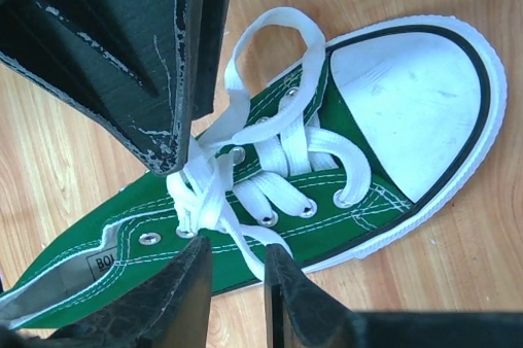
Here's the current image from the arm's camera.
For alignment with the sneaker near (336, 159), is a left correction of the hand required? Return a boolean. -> False
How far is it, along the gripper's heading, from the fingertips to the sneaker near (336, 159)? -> 0.048 meters
